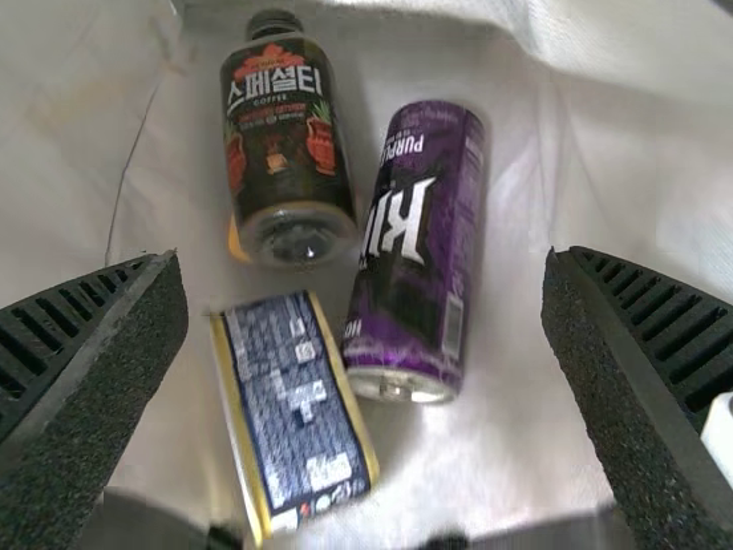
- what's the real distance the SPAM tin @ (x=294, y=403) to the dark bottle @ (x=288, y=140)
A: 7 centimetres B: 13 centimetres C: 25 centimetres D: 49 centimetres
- B
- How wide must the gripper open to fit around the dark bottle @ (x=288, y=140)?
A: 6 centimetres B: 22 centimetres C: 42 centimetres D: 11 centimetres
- A
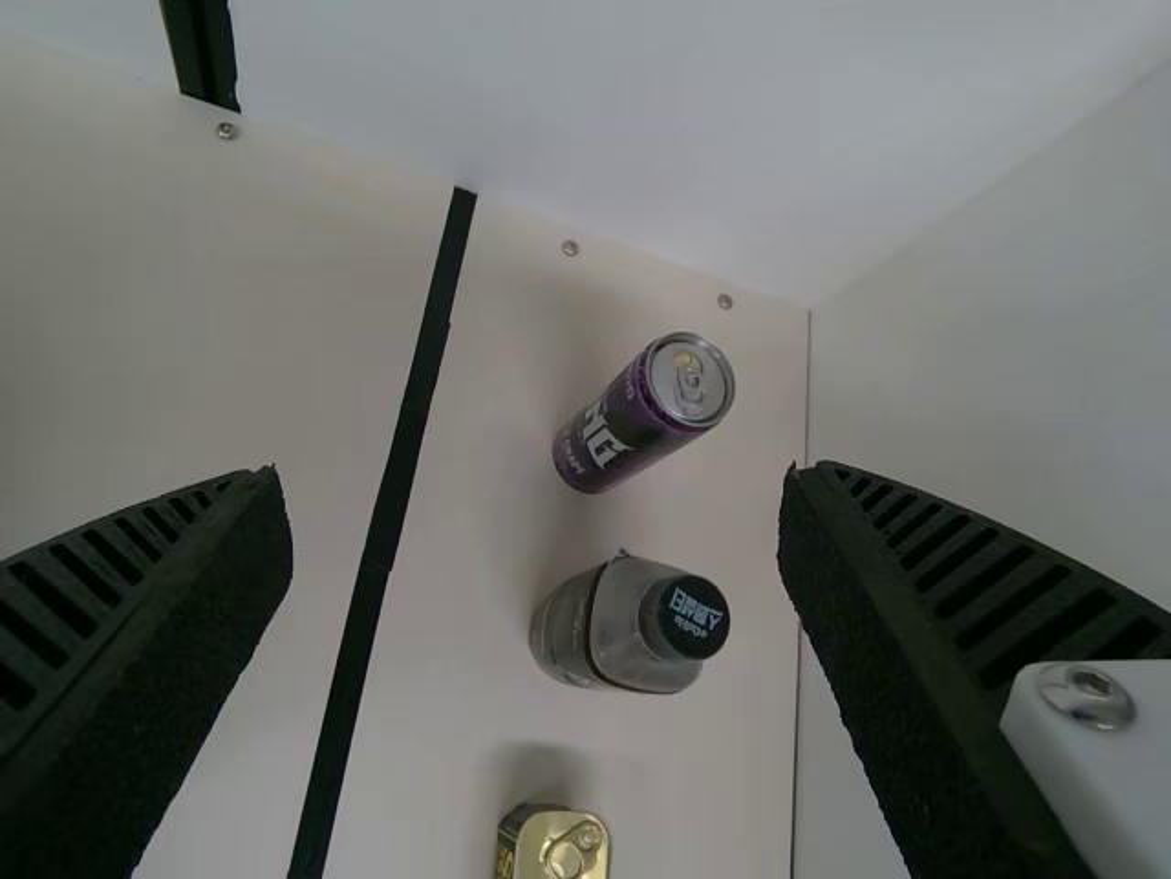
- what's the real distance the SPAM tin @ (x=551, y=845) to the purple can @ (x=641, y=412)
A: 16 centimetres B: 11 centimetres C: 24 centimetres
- C
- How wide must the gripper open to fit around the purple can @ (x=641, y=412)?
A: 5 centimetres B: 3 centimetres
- A
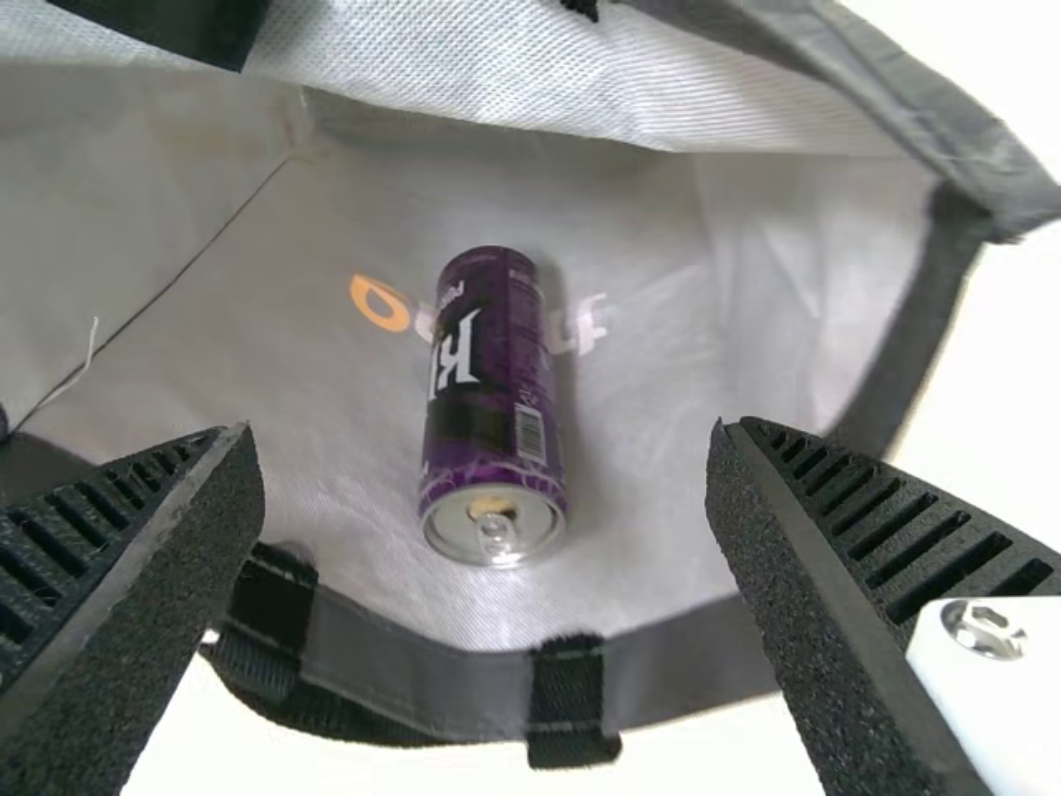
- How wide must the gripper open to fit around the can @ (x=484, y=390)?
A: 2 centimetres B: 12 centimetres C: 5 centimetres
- C
